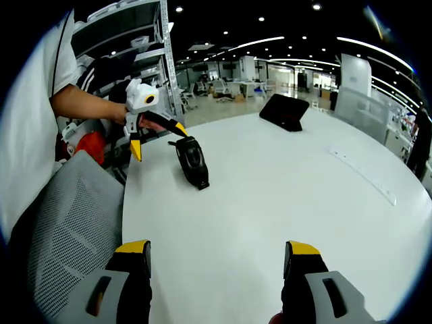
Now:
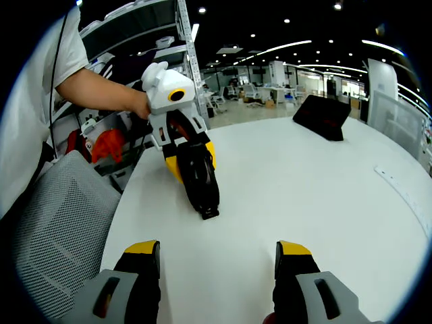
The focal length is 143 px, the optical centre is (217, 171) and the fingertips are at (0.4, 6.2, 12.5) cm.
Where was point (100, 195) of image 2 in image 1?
[107, 187]
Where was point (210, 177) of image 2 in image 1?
[202, 161]
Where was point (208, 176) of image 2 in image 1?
[200, 161]
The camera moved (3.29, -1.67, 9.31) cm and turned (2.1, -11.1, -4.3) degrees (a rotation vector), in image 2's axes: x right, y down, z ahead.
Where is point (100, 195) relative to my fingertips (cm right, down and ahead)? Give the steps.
In image 1: (107, 187)
Lens distortion: too large to triangulate
Depth by eye: about 21.4 cm
Right of the camera: about -23.8 cm
Down from the camera: about 4.9 cm
From the fingertips = (right, down, depth) - fingertips = (-23.8, 4.9, 21.4) - (0.4, 6.2, 12.5) = (-24.2, -1.3, 8.9) cm
Would the fingertips close on that exact spot? no
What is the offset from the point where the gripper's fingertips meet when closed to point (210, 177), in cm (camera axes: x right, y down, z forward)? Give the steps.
In image 1: (202, 161)
Lens distortion: small
Without the rotation = (202, 161) rotated by (-2.1, 11.1, 4.3) degrees = (230, 166)
Disparity in x = 230 - 210 = 20 px
Pixels from centre = 230 - 217 = 13 px
Depth = (focal length * move right - pixels from centre * move ahead) / disparity = (143 * 3.29 - 13 * 9.31) / 20 = (470.47 - 121.03) / 20 = 349.44 / 20 = 17.5 cm
Right of the camera = (x - centre x) * depth / focal length = (210 - 217) * 17.5 / 143 = -0.9 cm
Down from the camera = (y - centre y) * depth / focal length = (177 - 171) * 17.5 / 143 = 0.7 cm
From the fingertips = (right, down, depth) - fingertips = (-0.9, 0.7, 17.5) - (0.4, 6.2, 12.5) = (-1.3, -5.5, 5.0) cm
Would the fingertips close on that exact spot? no
